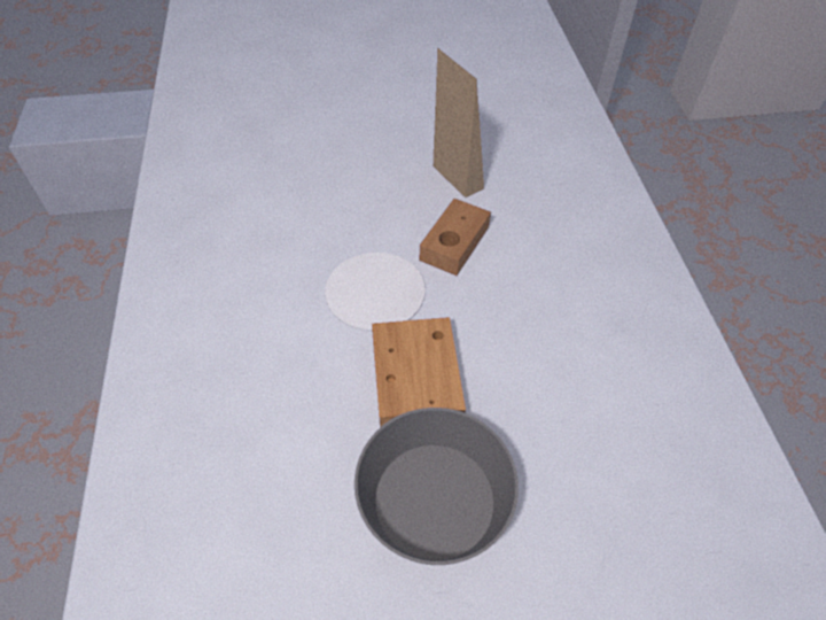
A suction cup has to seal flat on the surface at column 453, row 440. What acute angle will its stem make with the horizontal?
Approx. 19°
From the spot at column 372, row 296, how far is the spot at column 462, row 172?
Approx. 19.1 cm
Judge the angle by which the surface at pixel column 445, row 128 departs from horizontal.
Approx. 90°
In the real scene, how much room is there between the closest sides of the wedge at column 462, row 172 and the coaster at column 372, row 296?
Approx. 12.4 cm
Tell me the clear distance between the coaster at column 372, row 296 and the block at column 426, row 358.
Approx. 0.5 cm
